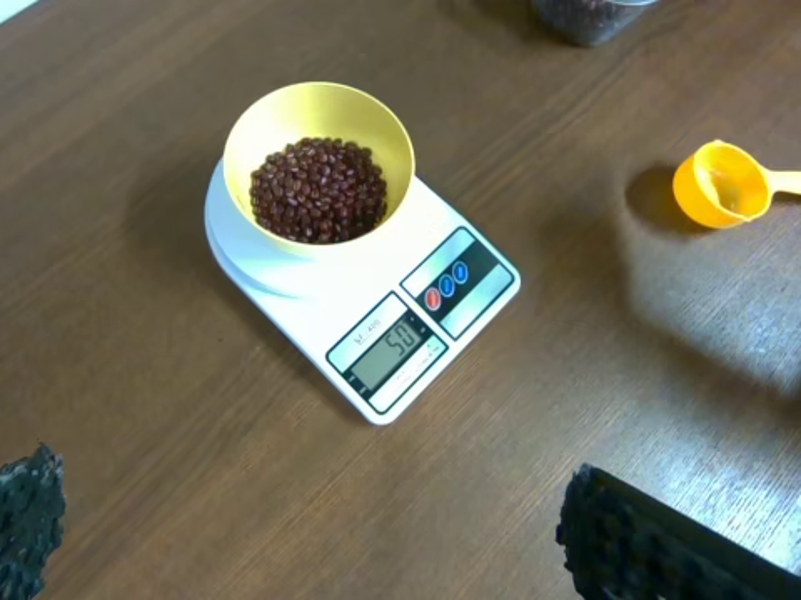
end effector lateral offset to the white scale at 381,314: Right: 0.041 m
wrist image vertical delta from the tool axis to the pale yellow bowl at 317,109: Up: 0.027 m
the white scale along-axis offset from fingertips: 0.260 m
axial distance tip to the pale yellow bowl at 317,109: 0.322 m
